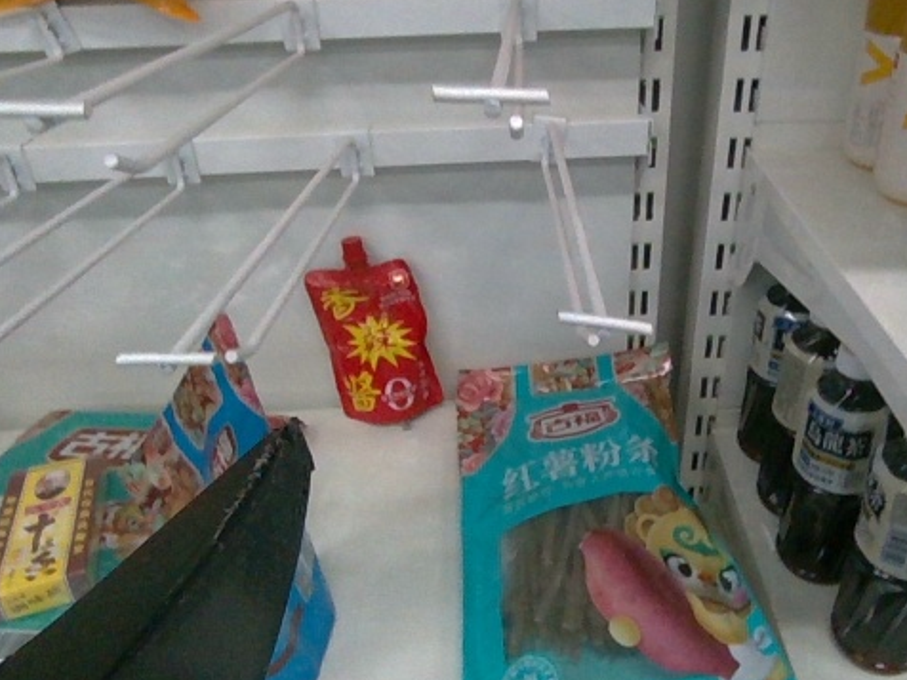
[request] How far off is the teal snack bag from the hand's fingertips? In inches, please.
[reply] 17.1
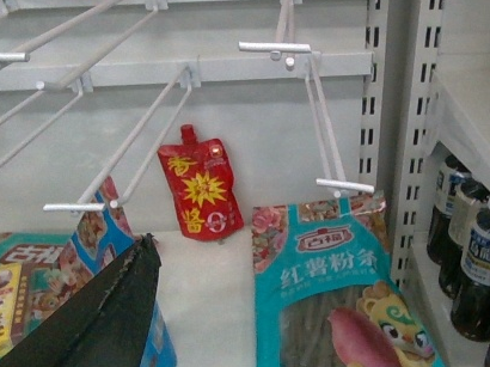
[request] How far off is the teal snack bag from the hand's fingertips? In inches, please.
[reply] 17.7
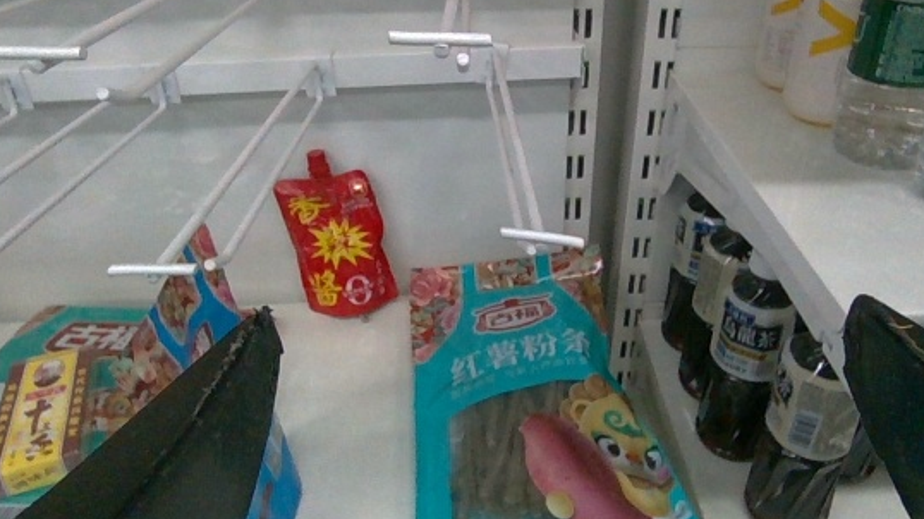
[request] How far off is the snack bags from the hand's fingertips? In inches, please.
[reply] 17.6
